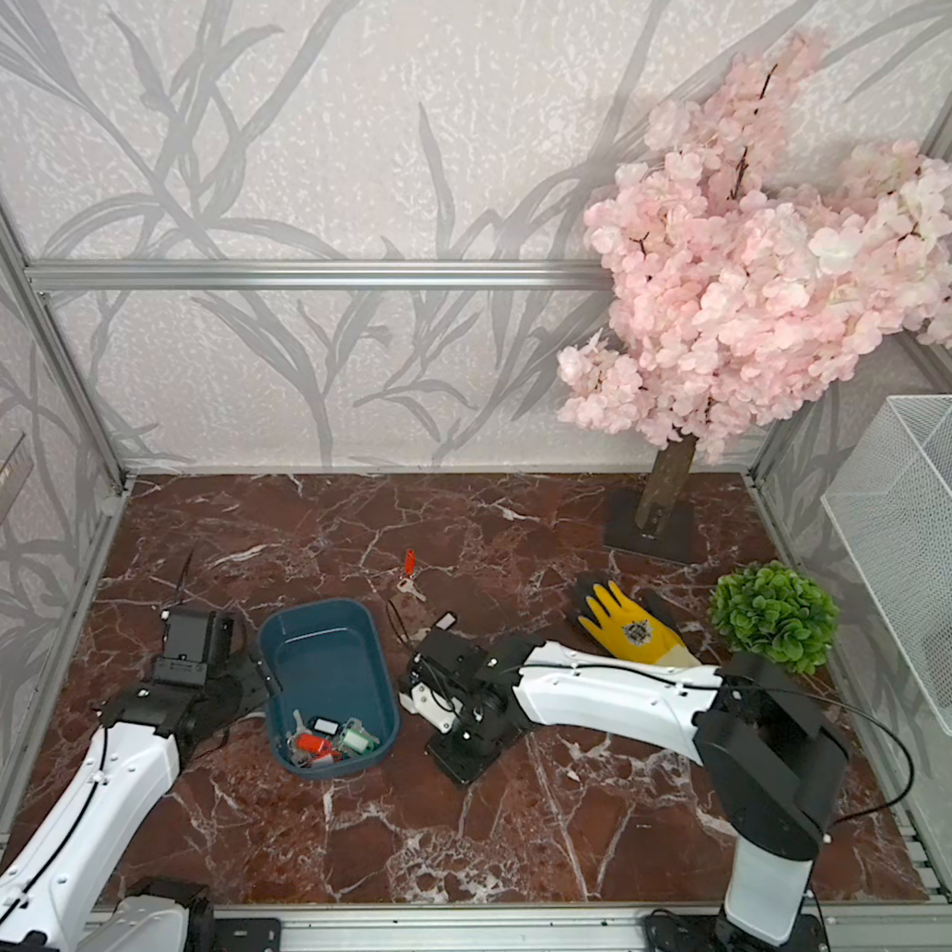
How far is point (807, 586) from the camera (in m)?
0.904
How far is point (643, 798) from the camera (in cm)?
86.3
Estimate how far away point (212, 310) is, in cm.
102.4
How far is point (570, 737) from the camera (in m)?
0.917
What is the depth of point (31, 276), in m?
0.949
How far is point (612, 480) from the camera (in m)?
1.224
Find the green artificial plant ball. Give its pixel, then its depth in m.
(776, 607), 0.877 m
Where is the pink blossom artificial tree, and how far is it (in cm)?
(746, 266), 62.9 cm
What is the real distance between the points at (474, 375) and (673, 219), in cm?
47.6
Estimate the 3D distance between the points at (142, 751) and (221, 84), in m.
0.748
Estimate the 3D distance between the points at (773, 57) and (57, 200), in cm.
90.0
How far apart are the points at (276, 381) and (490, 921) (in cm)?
83.9
